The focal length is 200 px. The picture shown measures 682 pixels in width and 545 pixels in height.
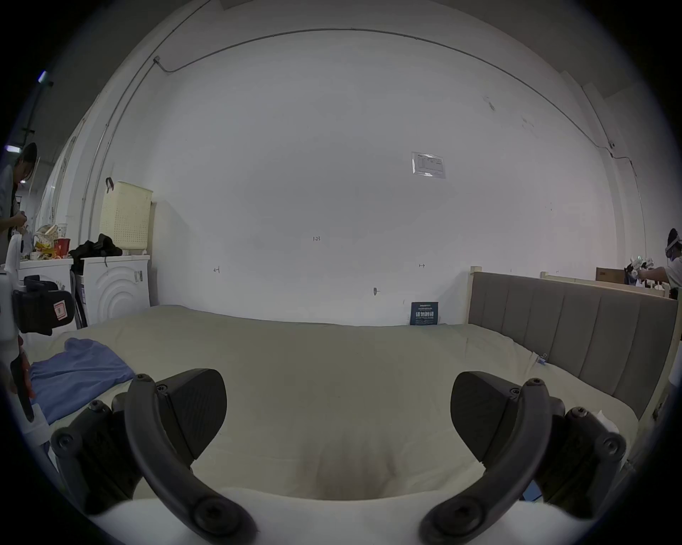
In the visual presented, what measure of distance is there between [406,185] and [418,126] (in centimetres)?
46.6

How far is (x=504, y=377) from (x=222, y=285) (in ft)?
4.699

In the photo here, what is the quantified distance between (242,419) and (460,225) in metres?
1.349

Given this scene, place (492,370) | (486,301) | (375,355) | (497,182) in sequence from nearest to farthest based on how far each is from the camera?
(492,370) < (375,355) < (486,301) < (497,182)

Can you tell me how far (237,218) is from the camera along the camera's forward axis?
3.572 feet

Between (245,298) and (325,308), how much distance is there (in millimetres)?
488

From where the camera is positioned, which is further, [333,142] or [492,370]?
[333,142]

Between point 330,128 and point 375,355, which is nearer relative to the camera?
point 375,355

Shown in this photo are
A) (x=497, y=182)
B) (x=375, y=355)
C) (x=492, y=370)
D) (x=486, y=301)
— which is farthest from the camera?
(x=497, y=182)

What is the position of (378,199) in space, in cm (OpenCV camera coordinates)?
(21.1, -41.1, 107.7)

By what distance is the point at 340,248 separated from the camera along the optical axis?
1.096m

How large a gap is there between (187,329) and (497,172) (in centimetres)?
210.2

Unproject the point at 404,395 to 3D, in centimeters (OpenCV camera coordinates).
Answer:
(16.1, 31.6, 44.2)

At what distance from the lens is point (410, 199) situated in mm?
1074

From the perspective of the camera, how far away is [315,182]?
1073 mm

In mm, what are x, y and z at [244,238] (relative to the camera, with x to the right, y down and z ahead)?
(-572, -201, 1096)

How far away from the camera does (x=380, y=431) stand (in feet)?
1.056

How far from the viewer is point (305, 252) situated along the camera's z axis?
1098 millimetres

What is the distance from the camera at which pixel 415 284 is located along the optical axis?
3.624 ft

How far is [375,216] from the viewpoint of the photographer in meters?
1.083

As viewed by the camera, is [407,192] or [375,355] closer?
[375,355]

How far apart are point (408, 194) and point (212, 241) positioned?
4.023 feet

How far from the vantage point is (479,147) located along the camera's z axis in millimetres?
1023
